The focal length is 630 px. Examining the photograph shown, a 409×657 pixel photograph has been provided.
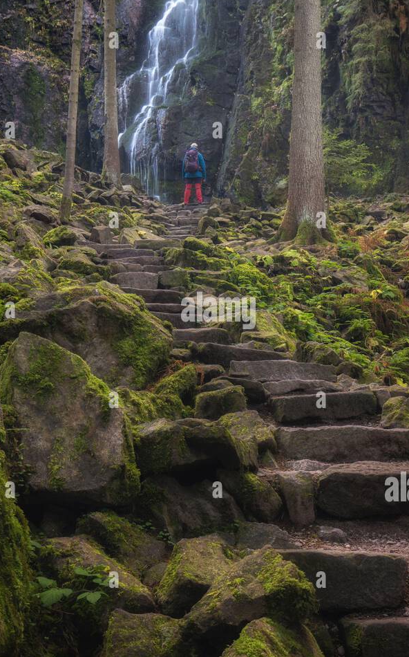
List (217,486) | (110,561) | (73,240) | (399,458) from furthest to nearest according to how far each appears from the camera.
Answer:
(73,240) → (399,458) → (217,486) → (110,561)

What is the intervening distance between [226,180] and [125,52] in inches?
446

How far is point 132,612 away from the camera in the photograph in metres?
3.17

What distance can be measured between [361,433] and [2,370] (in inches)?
115

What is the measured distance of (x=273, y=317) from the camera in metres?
8.93

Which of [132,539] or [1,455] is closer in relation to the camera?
[1,455]

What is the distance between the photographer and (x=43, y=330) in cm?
496

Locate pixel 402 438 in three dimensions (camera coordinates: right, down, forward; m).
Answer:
(1.64, 0.91, 5.20)

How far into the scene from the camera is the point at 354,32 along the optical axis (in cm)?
1812

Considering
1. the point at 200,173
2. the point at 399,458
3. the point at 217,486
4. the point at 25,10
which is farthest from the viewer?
the point at 25,10

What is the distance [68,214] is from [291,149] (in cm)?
523

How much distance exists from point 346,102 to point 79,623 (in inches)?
723

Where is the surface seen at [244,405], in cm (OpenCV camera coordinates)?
(35, 66, 543)

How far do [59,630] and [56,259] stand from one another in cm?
628

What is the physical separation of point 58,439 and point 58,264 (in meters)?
4.84

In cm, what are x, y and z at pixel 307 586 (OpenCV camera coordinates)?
(50, 125, 303)

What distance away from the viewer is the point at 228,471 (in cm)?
439

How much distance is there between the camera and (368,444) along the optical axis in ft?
17.1

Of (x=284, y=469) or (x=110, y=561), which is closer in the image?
(x=110, y=561)

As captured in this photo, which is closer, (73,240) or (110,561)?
(110,561)

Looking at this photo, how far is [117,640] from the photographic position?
288 cm

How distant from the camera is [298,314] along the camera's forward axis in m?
9.43

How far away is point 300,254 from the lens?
1202cm
